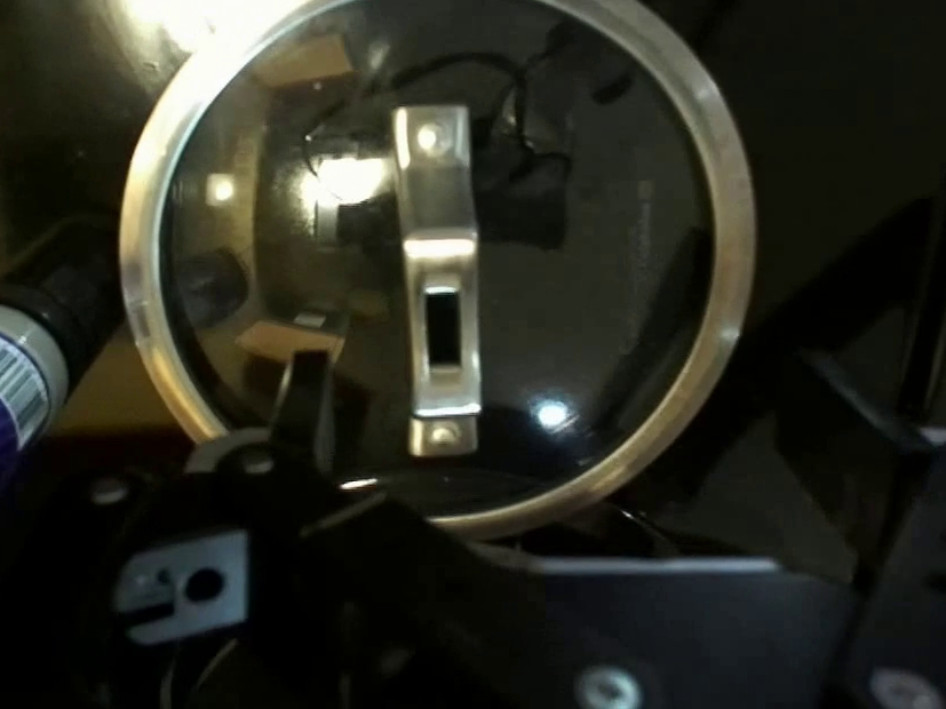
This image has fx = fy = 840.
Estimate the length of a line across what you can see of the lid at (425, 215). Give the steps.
Actual size: about 17.6 cm
Endpoints: (150, 120), (739, 324)
Apparent size = sqrt((739 - 150)^2 + (324 - 120)^2) = 623 px
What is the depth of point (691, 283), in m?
0.244
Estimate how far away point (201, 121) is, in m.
0.229
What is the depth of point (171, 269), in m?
0.247
